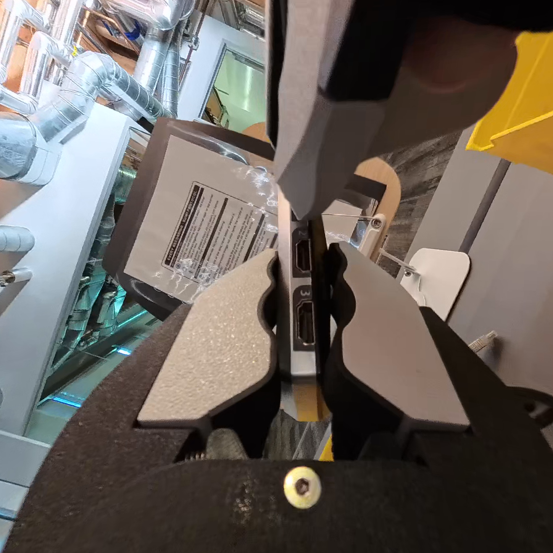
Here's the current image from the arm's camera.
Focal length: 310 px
measured depth of the surface at (213, 21) - 364.9 cm.
depth at the surface at (44, 357) - 288.8 cm.
the surface at (351, 336) camera distance - 8.1 cm.
the surface at (510, 189) z-depth - 34.3 cm.
depth of the surface at (203, 94) - 375.8 cm.
the surface at (545, 258) depth estimate - 26.5 cm.
